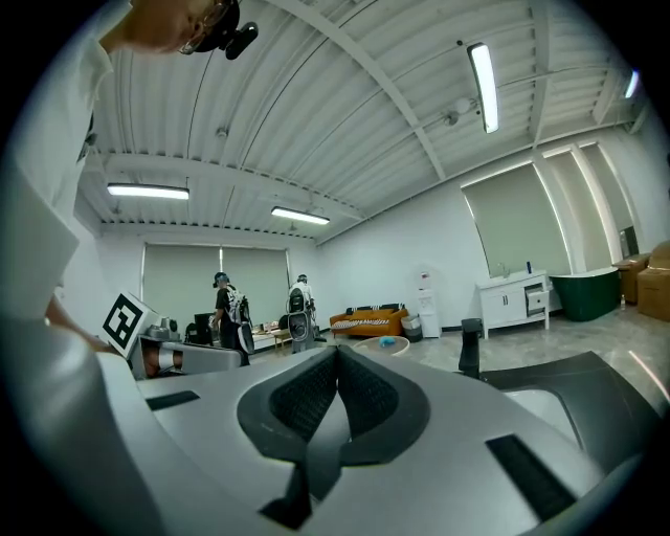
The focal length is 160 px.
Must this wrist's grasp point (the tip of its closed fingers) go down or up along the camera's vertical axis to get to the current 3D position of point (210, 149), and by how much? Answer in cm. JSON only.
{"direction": "up", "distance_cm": 147.6}

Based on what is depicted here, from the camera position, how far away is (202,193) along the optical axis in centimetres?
193.7

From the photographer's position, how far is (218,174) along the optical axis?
1571 mm

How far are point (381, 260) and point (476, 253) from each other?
194.1 cm

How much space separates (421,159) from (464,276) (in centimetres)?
213.1

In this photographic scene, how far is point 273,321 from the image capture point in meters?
3.88

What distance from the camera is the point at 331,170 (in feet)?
7.23

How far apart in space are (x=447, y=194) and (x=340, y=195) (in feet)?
6.81

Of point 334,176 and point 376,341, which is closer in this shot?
point 376,341

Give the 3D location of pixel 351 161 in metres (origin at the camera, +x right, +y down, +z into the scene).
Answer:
(0.191, -1.582, 2.075)

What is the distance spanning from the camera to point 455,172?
214.2cm

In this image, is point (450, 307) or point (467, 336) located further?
point (450, 307)

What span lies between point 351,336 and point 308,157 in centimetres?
371.3

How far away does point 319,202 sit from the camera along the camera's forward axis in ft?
9.09

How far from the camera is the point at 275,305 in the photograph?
13.164 feet

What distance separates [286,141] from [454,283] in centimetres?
339.2

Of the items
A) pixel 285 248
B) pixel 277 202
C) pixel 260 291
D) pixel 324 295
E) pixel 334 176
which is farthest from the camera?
pixel 324 295

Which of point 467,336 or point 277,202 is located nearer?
point 467,336

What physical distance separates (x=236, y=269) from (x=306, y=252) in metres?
2.07

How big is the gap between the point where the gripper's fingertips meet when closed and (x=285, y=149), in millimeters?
2294

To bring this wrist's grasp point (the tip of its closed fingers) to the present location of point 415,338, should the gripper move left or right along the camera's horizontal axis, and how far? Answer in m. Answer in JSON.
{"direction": "right", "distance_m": 1.353}

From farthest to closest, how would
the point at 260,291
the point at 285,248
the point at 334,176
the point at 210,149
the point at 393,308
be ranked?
the point at 285,248 > the point at 260,291 > the point at 393,308 > the point at 334,176 > the point at 210,149

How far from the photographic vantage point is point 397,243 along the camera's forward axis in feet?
10.75

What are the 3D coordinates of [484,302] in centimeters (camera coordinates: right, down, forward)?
(208.4, 48.1, 175.4)

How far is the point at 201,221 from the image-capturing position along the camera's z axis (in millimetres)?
2649

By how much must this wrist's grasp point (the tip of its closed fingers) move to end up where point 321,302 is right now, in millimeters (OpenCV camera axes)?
(-496, 982, 4658)

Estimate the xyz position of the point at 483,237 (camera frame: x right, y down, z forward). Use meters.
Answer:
(2.498, -0.541, 2.132)
